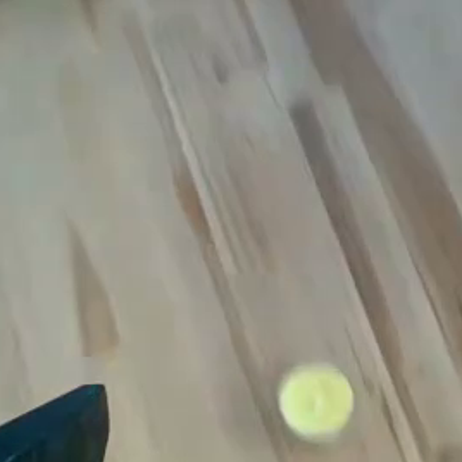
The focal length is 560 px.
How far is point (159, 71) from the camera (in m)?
0.460
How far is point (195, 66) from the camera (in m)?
0.455
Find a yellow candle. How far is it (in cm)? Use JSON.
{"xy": [312, 400], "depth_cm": 36.4}
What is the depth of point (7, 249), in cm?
46.2
